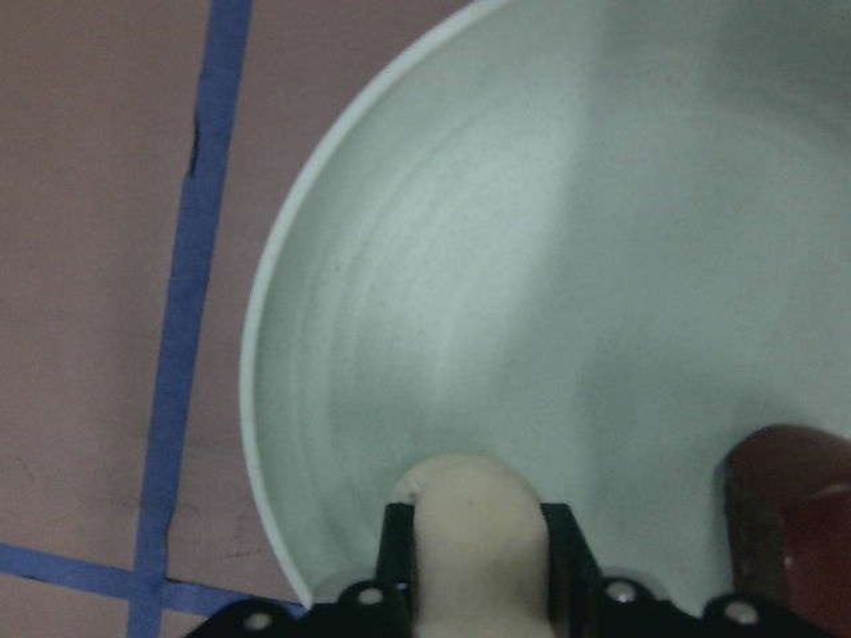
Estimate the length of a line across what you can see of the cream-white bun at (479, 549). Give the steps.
Actual span: about 2.9 cm
Edge pixels: (416, 559), (546, 540)
Span in pixels = sqrt((546 - 416)^2 + (559 - 540)^2) = 131 px
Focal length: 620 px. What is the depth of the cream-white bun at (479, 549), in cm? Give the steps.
Distance = focal length * actual span / span in pixels = 620 * 2.9 / 131 = 13.7 cm
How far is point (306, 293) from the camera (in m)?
0.145
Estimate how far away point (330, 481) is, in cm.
15.8
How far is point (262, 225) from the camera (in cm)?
15.9
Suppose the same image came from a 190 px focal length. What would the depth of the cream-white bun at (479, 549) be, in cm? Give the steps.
Distance = focal length * actual span / span in pixels = 190 * 2.9 / 131 = 4.2 cm
